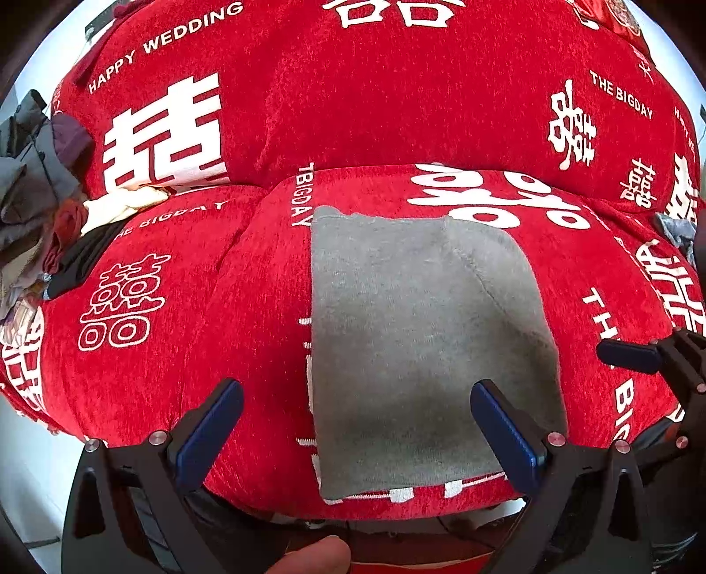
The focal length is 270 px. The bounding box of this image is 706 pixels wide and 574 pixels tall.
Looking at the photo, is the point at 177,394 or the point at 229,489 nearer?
the point at 229,489

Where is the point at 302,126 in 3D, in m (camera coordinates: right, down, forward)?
(-0.090, -0.305, 0.402)

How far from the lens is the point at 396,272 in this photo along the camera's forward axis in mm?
234

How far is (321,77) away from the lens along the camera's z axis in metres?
0.35

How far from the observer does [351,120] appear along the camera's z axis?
0.39m

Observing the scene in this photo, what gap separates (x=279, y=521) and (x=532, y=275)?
403mm

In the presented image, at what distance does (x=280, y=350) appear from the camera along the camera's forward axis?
0.24 metres

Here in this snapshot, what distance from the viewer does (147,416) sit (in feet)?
0.71

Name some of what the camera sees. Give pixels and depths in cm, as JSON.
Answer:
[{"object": "grey garment", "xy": [415, 336], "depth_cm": 19.3}, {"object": "red sofa seat cushion", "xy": [212, 318], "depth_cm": 28.6}]

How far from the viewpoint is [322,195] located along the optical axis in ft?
1.37

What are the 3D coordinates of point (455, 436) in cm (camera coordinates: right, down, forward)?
(6.8, 9.1, 15.6)

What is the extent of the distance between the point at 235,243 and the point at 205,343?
18.4 centimetres

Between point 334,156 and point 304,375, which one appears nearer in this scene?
point 304,375

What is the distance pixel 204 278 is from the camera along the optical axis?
331 millimetres

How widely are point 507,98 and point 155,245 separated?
2.211 feet

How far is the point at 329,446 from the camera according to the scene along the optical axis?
0.539ft

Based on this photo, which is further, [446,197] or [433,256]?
[446,197]

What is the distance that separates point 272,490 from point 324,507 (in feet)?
0.17
